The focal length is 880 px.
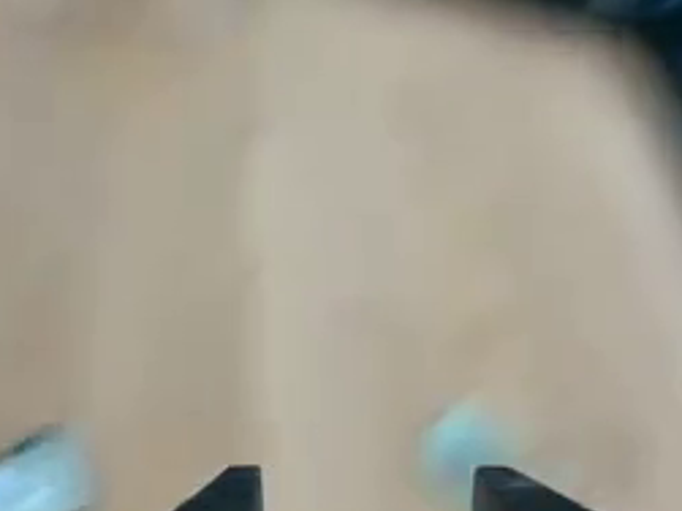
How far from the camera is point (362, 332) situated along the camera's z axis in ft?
1.28

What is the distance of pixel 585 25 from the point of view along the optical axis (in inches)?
26.79

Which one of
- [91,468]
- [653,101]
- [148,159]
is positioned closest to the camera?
[91,468]

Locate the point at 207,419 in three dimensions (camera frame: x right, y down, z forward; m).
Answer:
(-0.052, 0.063, 0.330)

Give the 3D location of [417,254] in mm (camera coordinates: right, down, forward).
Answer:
(36, 1, 440)

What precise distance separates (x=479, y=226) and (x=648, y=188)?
147 mm

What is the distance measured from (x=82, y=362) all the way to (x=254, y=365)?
6.9 centimetres

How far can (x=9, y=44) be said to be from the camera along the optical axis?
17.06 inches

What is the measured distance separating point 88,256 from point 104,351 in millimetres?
48

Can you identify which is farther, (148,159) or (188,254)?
(148,159)

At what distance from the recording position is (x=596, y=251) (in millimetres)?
497

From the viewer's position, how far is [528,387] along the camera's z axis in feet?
1.33

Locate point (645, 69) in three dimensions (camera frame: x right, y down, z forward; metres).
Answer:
(0.218, -0.132, 0.671)

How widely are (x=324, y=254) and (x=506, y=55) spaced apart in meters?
0.26

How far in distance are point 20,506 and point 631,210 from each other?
1.297ft

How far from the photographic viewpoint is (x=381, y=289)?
0.41 m

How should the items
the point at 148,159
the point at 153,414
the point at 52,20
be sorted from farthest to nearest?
the point at 52,20 > the point at 148,159 > the point at 153,414

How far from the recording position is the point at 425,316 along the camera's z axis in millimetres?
412

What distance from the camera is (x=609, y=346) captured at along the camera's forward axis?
0.45 metres

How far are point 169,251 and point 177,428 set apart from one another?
0.293 ft

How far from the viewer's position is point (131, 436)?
1.026 feet

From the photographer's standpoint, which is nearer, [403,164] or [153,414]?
[153,414]

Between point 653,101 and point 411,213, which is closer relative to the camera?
point 411,213
